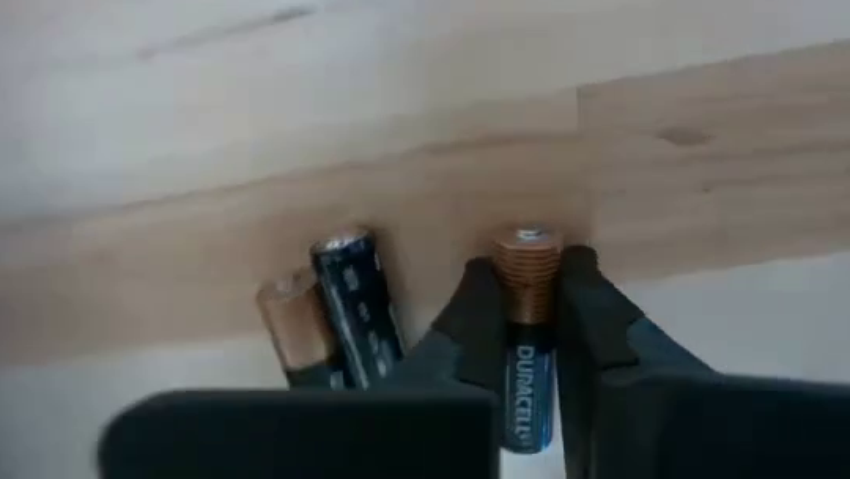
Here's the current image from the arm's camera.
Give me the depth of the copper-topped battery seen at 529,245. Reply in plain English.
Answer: Roughly 0.091 meters from the viewpoint.
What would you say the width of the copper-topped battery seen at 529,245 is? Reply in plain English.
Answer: Around 0.010 meters across.
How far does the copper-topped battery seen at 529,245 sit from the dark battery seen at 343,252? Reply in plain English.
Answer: It comes to 0.034 meters.
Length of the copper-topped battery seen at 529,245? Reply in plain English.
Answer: Estimated 0.018 meters.
